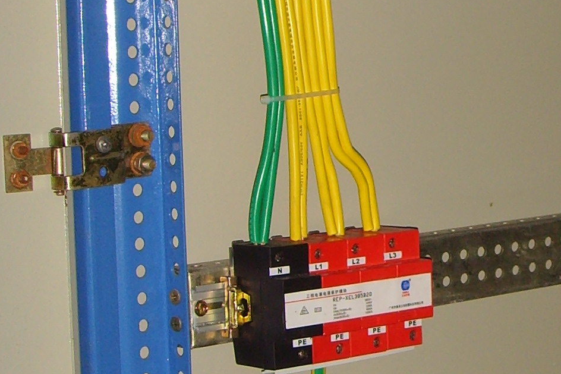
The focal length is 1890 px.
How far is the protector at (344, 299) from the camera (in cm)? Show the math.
Endpoints: (236, 317), (433, 294)
Actual size ≈ 15.1 cm
Size in the image = √((433 − 236)² + (317 − 294)²) = 198 px
Depth = focal length × actual size / size in the image = 1890 × 15.1 / 198 = 144.1 cm
